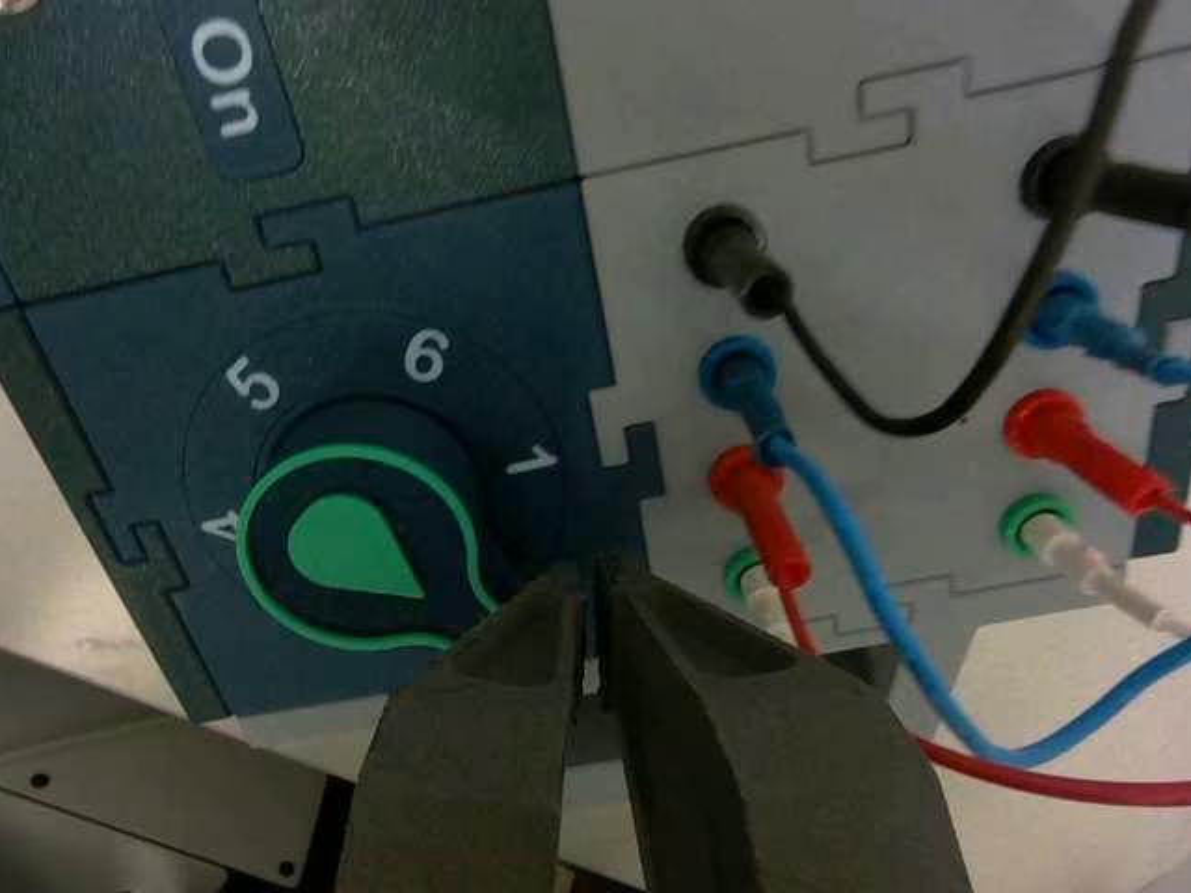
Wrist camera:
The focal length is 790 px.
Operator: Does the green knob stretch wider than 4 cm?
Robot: No
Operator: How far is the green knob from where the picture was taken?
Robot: It's roughly 13.5 cm from the lens.
